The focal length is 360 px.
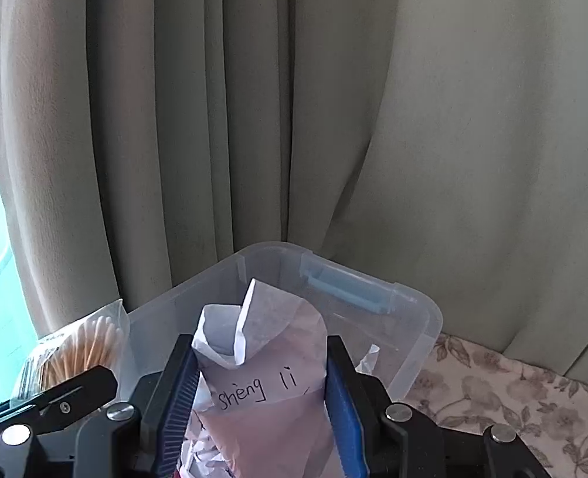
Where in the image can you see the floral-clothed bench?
(513, 422)

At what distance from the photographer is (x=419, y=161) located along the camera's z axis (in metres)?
0.341

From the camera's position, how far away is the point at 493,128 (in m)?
0.279

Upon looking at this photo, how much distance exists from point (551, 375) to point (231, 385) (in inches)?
17.81

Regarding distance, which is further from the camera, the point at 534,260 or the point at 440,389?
the point at 440,389

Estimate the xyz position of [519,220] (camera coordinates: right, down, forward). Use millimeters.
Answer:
(223, -19, 308)

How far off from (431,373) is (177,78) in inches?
16.21

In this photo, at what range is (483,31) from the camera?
0.240m

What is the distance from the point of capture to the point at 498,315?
1.215ft

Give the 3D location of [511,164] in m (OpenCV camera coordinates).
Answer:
(0.202, -0.068, 0.286)

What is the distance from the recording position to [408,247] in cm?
40.0

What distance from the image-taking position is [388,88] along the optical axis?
323mm

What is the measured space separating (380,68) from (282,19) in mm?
114

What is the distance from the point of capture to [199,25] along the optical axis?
0.278 meters

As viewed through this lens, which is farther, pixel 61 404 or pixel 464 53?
pixel 464 53

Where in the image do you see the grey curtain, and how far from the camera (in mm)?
(366, 70), 334 mm

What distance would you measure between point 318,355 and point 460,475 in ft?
0.208

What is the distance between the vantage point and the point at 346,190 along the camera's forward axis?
0.413 metres

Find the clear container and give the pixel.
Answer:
[413, 334]

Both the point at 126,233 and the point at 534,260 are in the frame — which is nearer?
the point at 126,233
